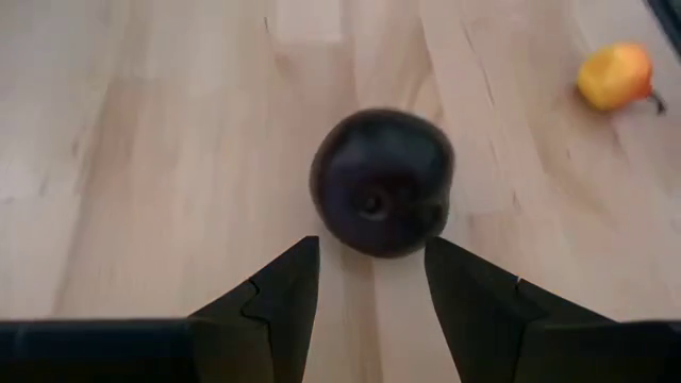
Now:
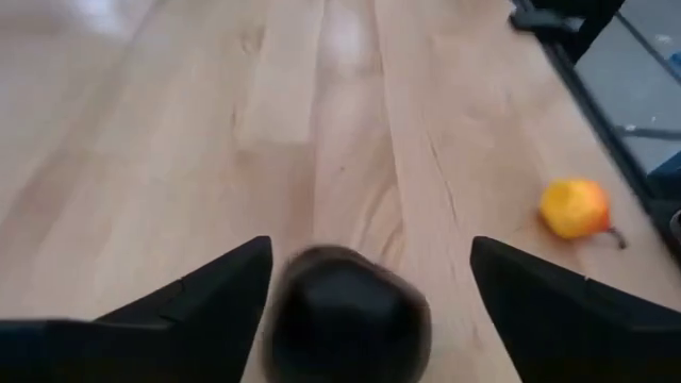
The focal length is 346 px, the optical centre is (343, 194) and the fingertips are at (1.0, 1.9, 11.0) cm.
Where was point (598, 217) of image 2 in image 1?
[638, 82]
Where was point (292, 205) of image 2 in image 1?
[336, 103]
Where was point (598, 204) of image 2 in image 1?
[640, 69]
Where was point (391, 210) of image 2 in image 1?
[429, 97]
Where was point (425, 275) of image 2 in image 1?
[466, 153]
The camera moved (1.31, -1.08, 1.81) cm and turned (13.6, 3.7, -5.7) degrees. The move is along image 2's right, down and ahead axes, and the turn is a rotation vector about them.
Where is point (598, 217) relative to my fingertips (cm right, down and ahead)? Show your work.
Match in image 1: (638, 82)
Lens distortion: small, but the point shifts too little to triangulate reliably
Depth by eye ≈ 17.4 cm
Right of the camera ≈ 13.0 cm
Down from the camera ≈ 1.2 cm
Offset = (right, down, depth) − fingertips = (13.0, 1.2, 17.4) − (1.0, 1.9, 11.0) = (12.0, -0.7, 6.4) cm
If I closed now, would that point be between the fingertips? no
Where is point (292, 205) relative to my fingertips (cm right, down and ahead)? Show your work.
Match in image 1: (336, 103)
Lens distortion: small
With the camera's turn undone = (336, 103) rotated by (-13.6, -3.7, 5.7) degrees = (319, 186)
Disparity in x = 319 − 292 = 27 px
Pixels from centre = 319 − 343 = -24 px
Depth = (focal length × move right − pixels from centre × move ahead) ÷ disparity = (346 × 1.31 − (-24) × 1.81) ÷ 27 = (453.26 − (-43.44)) ÷ 27 = 496.7 ÷ 27 = 18.4 cm
Right of the camera = (x − centre x) × depth ÷ focal length = (292 − 343) × 18.4 ÷ 346 = -2.7 cm
Down from the camera = (y − centre y) × depth ÷ focal length = (205 − 194) × 18.4 ÷ 346 = 0.6 cm
Offset = (right, down, depth) − fingertips = (-2.7, 0.6, 18.4) − (1.0, 1.9, 11.0) = (-3.7, -1.3, 7.4) cm
If I closed now, would that point be between the fingertips? no
